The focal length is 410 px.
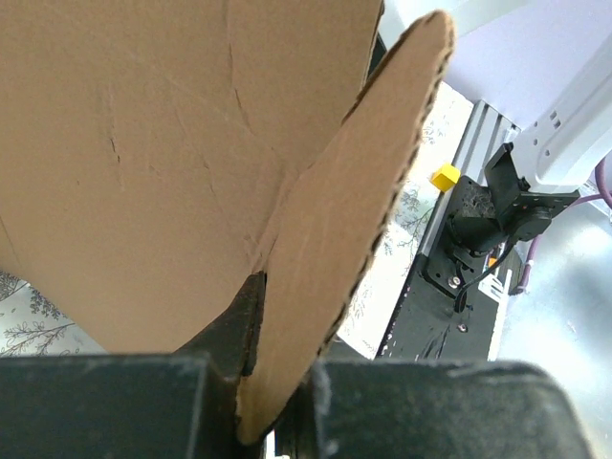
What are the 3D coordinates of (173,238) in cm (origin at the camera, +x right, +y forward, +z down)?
(-5.3, 16.1, 0.4)

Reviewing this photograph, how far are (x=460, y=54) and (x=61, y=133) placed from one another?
0.700 meters

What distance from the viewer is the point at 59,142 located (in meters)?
0.167

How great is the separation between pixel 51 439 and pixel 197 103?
4.25 inches

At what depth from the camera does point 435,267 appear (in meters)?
0.501

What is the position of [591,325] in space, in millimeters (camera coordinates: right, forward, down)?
(386, 576, 130)

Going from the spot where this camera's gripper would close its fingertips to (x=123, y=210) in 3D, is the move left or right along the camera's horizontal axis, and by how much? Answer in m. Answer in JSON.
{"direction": "left", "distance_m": 0.066}

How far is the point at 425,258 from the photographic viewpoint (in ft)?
1.675

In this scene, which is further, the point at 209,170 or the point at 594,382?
the point at 594,382

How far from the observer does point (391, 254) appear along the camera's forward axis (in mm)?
493

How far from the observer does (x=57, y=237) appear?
0.729 ft

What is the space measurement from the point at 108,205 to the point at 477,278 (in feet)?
1.510

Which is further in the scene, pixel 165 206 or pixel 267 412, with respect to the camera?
pixel 165 206

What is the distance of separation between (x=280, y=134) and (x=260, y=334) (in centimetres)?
5.5

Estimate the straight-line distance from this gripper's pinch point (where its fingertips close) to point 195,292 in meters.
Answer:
0.043

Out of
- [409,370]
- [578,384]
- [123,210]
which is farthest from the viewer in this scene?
[578,384]

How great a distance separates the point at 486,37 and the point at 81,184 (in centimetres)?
69.4

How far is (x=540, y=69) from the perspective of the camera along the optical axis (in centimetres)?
67.8

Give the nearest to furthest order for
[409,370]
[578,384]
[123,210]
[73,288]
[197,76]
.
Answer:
[409,370], [197,76], [123,210], [73,288], [578,384]

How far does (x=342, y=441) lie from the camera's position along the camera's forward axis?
3.0 centimetres

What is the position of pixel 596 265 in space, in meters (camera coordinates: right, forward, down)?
(0.439, 0.647, 0.055)

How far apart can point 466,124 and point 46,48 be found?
66.3 centimetres

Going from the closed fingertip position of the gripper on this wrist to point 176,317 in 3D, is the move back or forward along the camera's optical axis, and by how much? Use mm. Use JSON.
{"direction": "forward", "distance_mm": 47}

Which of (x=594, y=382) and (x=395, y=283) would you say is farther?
(x=594, y=382)

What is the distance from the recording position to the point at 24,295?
0.316m

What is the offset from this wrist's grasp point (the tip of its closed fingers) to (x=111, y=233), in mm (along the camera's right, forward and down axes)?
(-79, 37, -18)

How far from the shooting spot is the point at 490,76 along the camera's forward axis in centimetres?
71.5
